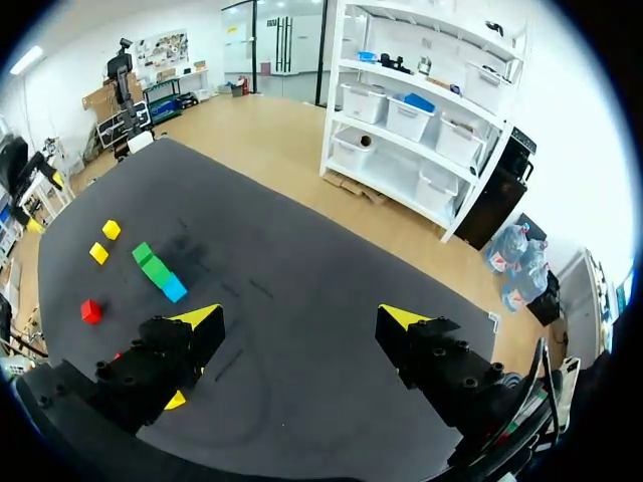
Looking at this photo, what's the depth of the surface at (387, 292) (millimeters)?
307 mm
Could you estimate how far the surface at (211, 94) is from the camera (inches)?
122.0 in
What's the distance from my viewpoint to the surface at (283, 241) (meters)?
0.359 m
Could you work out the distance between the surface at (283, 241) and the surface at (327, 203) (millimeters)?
1165 mm
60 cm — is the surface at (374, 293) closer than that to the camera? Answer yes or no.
Yes
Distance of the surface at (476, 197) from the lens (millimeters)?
997 mm
